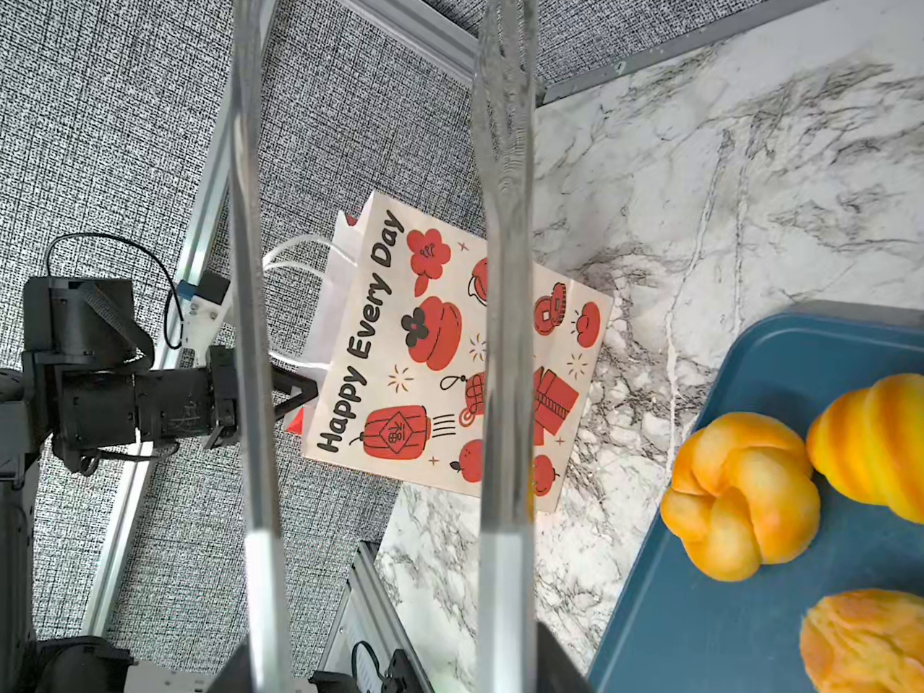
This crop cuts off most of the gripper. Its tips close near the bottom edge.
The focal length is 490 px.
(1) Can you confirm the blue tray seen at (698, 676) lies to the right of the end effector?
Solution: yes
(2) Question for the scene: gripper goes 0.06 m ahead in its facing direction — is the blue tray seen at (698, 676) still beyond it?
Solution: yes
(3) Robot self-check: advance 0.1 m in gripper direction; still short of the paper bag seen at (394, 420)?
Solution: yes
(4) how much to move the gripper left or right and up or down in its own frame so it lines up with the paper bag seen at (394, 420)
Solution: left: 0.002 m, then down: 0.119 m
